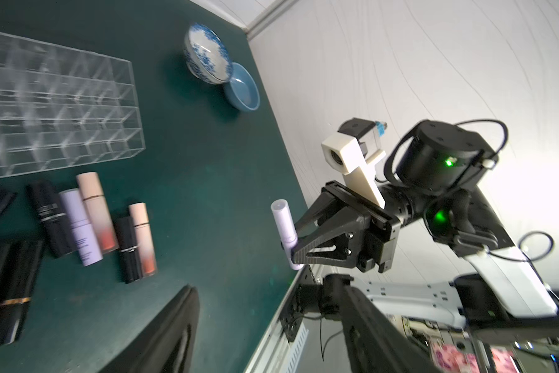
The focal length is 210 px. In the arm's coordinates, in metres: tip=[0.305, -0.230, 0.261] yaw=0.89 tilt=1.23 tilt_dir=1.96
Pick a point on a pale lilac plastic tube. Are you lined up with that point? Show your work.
Pale lilac plastic tube: at (280, 210)
Spot straight below the gripper: (83, 302)
Offset right in the image ≈ 0.064 m
Offset up in the image ≈ 0.069 m
Image right, in the arm's axes = (cos(yaw), sin(yaw)) = (cos(0.89), sin(0.89)) = (0.629, 0.777)
Image up, in the arm's axes = (-sin(yaw), cos(yaw)) = (-0.777, 0.629)
Move = offset right × image right + offset up × image up = 0.064 × (0.629, 0.777) + 0.069 × (-0.777, 0.629) = (-0.013, 0.093) m
Target = tip + move = (0.305, -0.230) + (-0.013, 0.093) = (0.292, -0.137) m
Length of the move = √((-0.013)² + 0.093²) = 0.094 m
Lined up (within 0.02 m)? 0.094 ≥ 0.02, so no
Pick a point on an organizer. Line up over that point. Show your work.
Organizer: at (53, 134)
Spot straight below the gripper: (83, 302)
Offset right in the image ≈ -0.085 m
Offset up in the image ≈ 0.156 m
Image right, in the arm's axes = (cos(yaw), sin(yaw)) = (cos(0.89), sin(0.89)) = (0.629, 0.777)
Image up, in the arm's axes = (-sin(yaw), cos(yaw)) = (-0.777, 0.629)
Move = offset right × image right + offset up × image up = -0.085 × (0.629, 0.777) + 0.156 × (-0.777, 0.629) = (-0.175, 0.032) m
Target = tip + move = (0.305, -0.230) + (-0.175, 0.032) = (0.130, -0.198) m
Length of the move = √((-0.175)² + 0.032²) = 0.178 m
Lined up before the move (within 0.02 m)? 0.178 ≥ 0.02, so no
